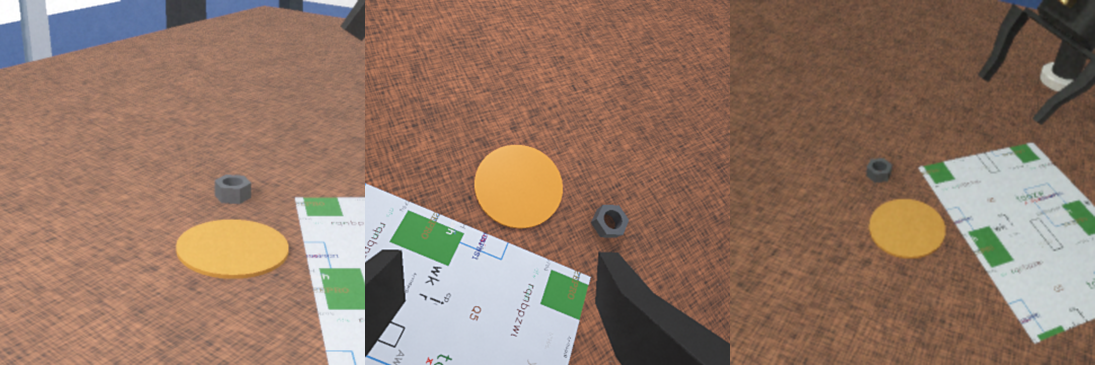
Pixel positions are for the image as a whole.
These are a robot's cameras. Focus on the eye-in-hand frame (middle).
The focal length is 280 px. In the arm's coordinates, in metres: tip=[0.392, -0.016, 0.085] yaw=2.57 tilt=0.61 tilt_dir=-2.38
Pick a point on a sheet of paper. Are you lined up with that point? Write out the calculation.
Sheet of paper: pixel (448, 283)
Where the gripper would land if lowered straight down: (485, 289)
Error right in the picture ≈ -0.034 m
Error up in the picture ≈ 0.005 m
Picture right, in the arm's axes = (cos(yaw), sin(yaw)) = (cos(2.57), sin(2.57)) = (-0.841, 0.541)
Picture up, in the arm's axes = (-sin(yaw), cos(yaw)) = (-0.541, -0.841)
Move = error right × picture right + error up × picture up = -0.034 × (-0.841, 0.541) + 0.005 × (-0.541, -0.841) = (0.026, -0.023) m
Target = tip + move = (0.392, -0.016) + (0.026, -0.023) = (0.418, -0.039) m
Length of the move = √(0.026² + (-0.023)²) = 0.035 m
Lined up (within 0.02 m)? 0.035 ≥ 0.02, so no
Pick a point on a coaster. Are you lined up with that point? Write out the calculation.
Coaster: pixel (518, 187)
Where the gripper would land if lowered straight down: (485, 289)
Error right in the picture ≈ 0.028 m
Error up in the picture ≈ 0.105 m
Picture right, in the arm's axes = (cos(yaw), sin(yaw)) = (cos(2.57), sin(2.57)) = (-0.841, 0.541)
Picture up, in the arm's axes = (-sin(yaw), cos(yaw)) = (-0.541, -0.841)
Move = error right × picture right + error up × picture up = 0.028 × (-0.841, 0.541) + 0.105 × (-0.541, -0.841) = (-0.080, -0.073) m
Target = tip + move = (0.392, -0.016) + (-0.080, -0.073) = (0.312, -0.089) m
Length of the move = √((-0.080)² + (-0.073)²) = 0.108 m
Lined up (within 0.02 m)? 0.108 ≥ 0.02, so no
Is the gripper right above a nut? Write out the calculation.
Nut: pixel (615, 217)
Where the gripper would land if lowered straight down: (485, 289)
Error right in the picture ≈ 0.137 m
Error up in the picture ≈ 0.077 m
Picture right, in the arm's axes = (cos(yaw), sin(yaw)) = (cos(2.57), sin(2.57)) = (-0.841, 0.541)
Picture up, in the arm's axes = (-sin(yaw), cos(yaw)) = (-0.541, -0.841)
Move = error right × picture right + error up × picture up = 0.137 × (-0.841, 0.541) + 0.077 × (-0.541, -0.841) = (-0.157, 0.009) m
Target = tip + move = (0.392, -0.016) + (-0.157, 0.009) = (0.235, -0.007) m
Length of the move = √((-0.157)² + 0.009²) = 0.157 m
Lined up (within 0.02 m)? 0.157 ≥ 0.02, so no
